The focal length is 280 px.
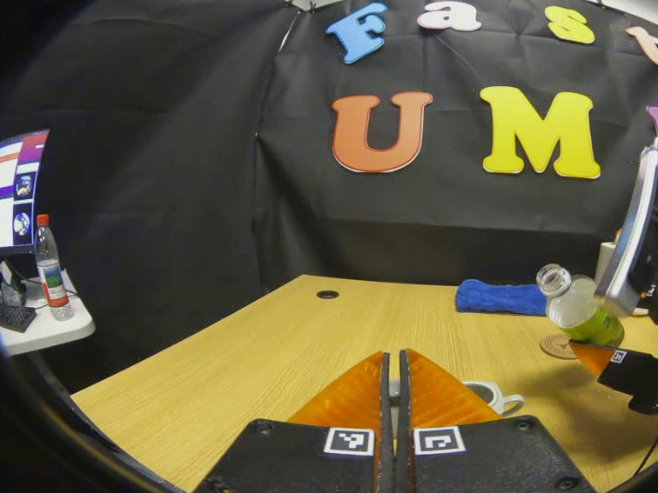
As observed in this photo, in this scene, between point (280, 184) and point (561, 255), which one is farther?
point (280, 184)

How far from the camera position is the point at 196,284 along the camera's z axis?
2.659ft

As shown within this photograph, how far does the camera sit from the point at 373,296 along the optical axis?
0.656 metres

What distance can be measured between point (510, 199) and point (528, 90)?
1.279 ft

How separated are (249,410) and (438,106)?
88.1 centimetres

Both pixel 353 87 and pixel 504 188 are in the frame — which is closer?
pixel 504 188

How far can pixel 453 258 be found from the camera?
0.673m

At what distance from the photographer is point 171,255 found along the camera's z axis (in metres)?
0.756

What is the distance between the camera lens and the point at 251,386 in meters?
0.299

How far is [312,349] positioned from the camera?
0.401 meters

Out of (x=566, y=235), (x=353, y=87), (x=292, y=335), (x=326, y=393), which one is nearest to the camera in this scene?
(x=326, y=393)

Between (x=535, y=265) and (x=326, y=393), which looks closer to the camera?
(x=326, y=393)

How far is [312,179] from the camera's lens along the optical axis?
84.6cm

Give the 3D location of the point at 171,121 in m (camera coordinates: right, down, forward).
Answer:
(-0.523, -0.425, 0.690)

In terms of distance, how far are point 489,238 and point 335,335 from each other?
469 mm

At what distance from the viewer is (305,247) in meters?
0.899

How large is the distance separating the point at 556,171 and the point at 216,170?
99.5 centimetres

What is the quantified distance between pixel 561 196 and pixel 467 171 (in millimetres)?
268

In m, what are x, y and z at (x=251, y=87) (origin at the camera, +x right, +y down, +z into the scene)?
(-0.326, -0.648, 0.845)

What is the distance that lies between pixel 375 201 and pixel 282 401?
627mm

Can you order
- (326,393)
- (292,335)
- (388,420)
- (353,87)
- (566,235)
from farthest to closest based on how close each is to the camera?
(353,87)
(566,235)
(292,335)
(326,393)
(388,420)

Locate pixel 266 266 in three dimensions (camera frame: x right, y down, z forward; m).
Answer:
(-0.217, 0.077, 0.943)

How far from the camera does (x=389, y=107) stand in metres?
0.751
